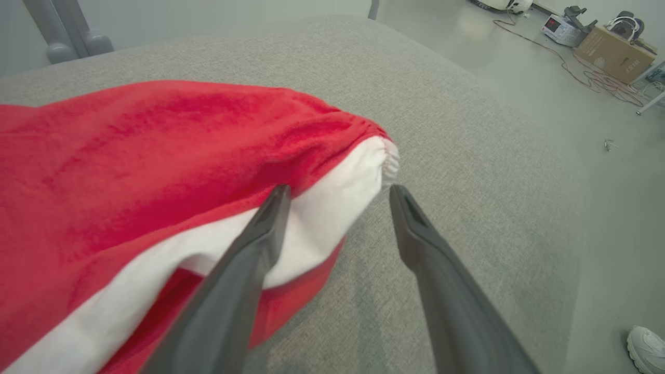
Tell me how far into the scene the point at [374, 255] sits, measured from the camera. about 0.164 m
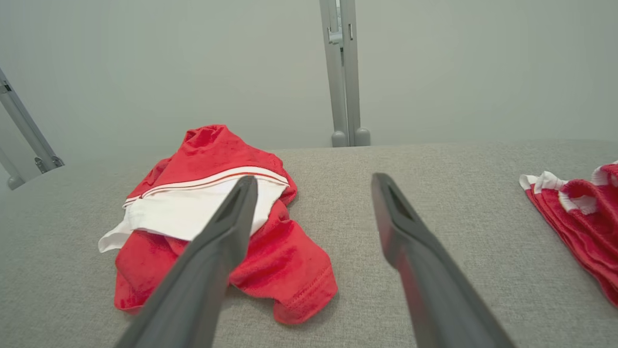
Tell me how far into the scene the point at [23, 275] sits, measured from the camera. about 0.293 m
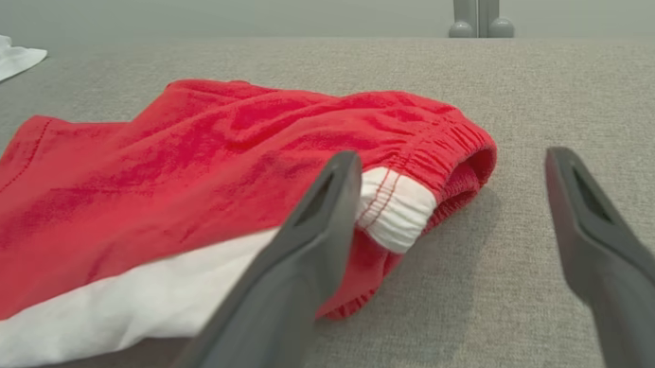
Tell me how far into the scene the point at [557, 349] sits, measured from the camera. about 0.165 m
